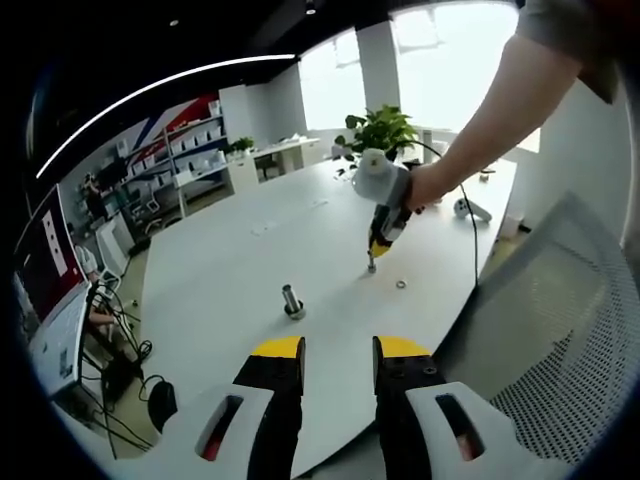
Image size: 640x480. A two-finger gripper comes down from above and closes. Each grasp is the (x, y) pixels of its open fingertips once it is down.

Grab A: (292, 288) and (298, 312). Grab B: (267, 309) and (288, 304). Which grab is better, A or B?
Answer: A

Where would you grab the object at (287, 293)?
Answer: [[276, 309], [306, 293]]

